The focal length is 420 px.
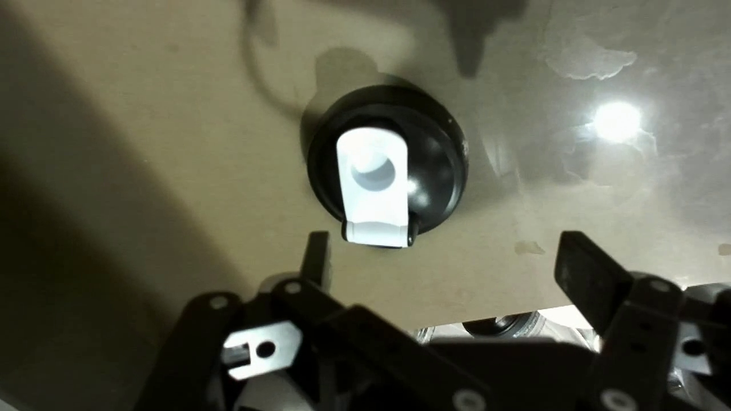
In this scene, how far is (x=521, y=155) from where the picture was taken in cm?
24.0

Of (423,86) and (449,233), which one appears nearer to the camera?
(423,86)

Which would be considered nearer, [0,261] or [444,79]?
[444,79]

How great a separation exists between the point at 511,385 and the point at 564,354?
18mm

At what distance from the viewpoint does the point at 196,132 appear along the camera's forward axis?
27.5 centimetres

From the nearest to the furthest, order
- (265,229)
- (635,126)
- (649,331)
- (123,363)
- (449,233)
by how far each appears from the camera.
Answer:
(649,331)
(635,126)
(449,233)
(265,229)
(123,363)

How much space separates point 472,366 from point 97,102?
0.960 feet

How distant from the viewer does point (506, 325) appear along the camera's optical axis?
1.526ft

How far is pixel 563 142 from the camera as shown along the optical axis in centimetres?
23.0

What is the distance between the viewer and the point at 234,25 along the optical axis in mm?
227

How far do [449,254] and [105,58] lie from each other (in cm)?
25.3

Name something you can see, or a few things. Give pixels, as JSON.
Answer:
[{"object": "lid", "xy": [413, 154]}]

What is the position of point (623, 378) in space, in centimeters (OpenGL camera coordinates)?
(4.6, -3.1, -7.5)

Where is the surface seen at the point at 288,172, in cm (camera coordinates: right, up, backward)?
(-5.3, 2.3, -28.0)

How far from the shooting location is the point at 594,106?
21.6 centimetres

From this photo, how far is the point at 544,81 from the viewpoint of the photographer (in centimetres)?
21.3

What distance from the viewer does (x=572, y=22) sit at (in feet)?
0.640

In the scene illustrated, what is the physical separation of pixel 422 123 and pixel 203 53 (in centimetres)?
13.3
